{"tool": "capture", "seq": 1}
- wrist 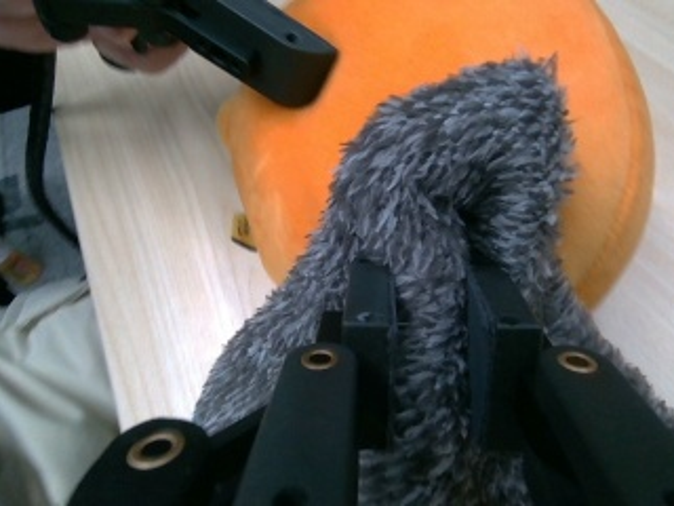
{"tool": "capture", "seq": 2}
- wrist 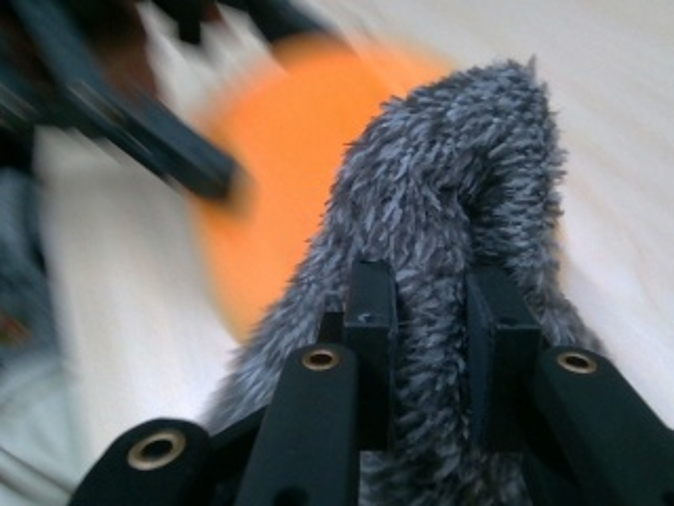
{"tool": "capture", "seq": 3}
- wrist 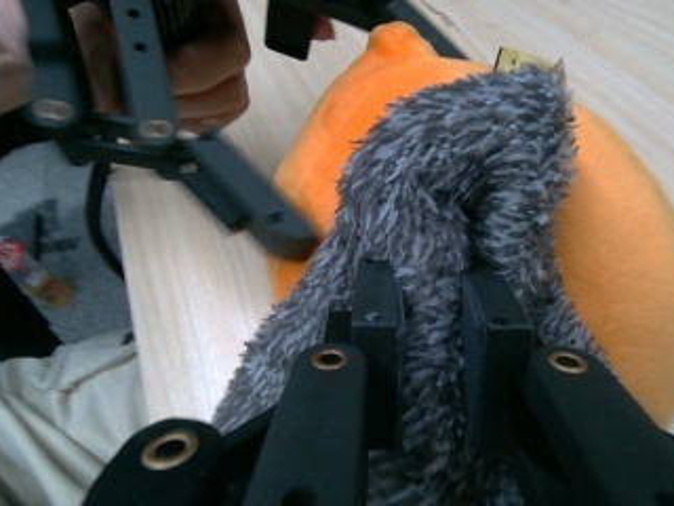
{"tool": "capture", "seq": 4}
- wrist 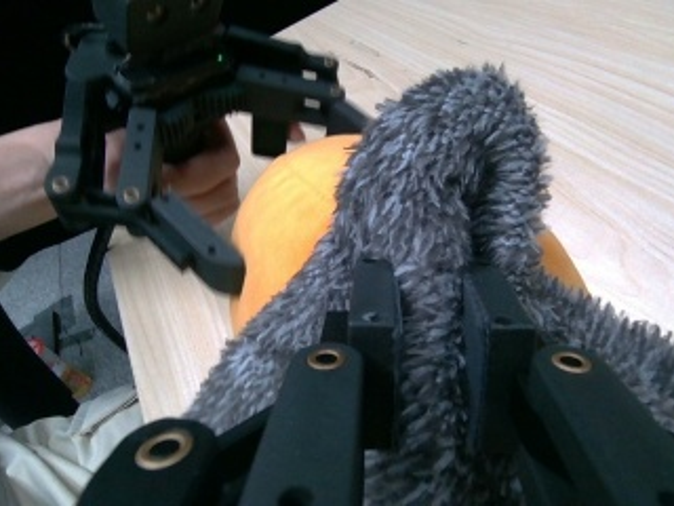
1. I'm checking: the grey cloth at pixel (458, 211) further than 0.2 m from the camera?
No
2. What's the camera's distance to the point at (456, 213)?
Looks like 0.090 m.
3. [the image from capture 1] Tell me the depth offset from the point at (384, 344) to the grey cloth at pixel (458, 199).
The grey cloth at pixel (458, 199) sits 0.021 m further back.
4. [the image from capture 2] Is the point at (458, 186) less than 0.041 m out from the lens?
No
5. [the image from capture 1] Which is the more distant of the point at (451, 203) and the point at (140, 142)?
I think the point at (140, 142).
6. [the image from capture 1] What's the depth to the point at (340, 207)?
0.097 m, roughly.
